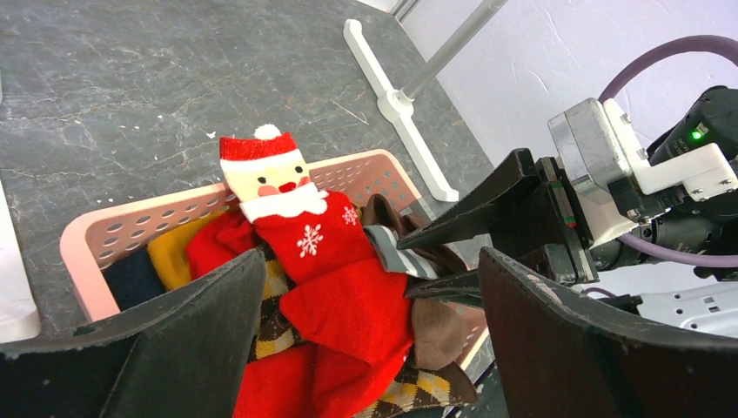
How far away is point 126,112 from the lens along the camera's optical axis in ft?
1.06

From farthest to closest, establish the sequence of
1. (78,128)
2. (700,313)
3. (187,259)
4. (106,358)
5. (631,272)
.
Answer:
1. (631,272)
2. (700,313)
3. (78,128)
4. (187,259)
5. (106,358)

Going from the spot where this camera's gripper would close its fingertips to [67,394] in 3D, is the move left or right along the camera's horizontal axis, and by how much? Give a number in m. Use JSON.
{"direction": "left", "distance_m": 0.043}

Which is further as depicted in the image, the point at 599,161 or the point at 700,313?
the point at 700,313

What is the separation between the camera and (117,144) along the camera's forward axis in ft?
1.00

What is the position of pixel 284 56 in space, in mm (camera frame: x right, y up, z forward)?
(-126, 213, 520)

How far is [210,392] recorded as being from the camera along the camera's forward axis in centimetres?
9.9

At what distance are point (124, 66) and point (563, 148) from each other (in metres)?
0.38

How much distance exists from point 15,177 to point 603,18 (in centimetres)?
85.6

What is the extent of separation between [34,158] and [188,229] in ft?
0.42

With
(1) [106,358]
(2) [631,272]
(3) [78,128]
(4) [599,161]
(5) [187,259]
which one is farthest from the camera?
(2) [631,272]

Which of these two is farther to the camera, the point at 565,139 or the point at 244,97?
the point at 244,97

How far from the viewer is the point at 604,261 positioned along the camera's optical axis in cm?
24.4

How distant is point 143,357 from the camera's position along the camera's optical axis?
71 millimetres

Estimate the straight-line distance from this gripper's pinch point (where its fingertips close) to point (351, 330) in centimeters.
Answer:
9.8

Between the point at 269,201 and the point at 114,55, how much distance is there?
9.46 inches

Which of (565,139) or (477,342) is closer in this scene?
(565,139)

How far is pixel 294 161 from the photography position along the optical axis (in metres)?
0.29

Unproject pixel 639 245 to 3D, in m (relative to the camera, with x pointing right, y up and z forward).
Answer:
(0.165, -0.022, 0.233)

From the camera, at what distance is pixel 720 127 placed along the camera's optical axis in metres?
0.19

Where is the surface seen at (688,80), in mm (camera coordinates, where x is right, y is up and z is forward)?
(526, 217, 623)

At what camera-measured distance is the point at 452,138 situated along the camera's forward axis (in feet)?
2.44

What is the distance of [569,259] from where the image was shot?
0.21 meters

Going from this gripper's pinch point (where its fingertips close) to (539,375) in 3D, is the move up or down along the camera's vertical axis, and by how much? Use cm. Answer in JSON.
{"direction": "down", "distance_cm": 2.3}

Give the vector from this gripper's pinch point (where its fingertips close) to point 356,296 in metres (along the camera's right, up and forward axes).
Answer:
(-0.010, -0.037, 0.094)

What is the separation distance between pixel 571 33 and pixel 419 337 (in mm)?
712

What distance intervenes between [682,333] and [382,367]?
0.20 m
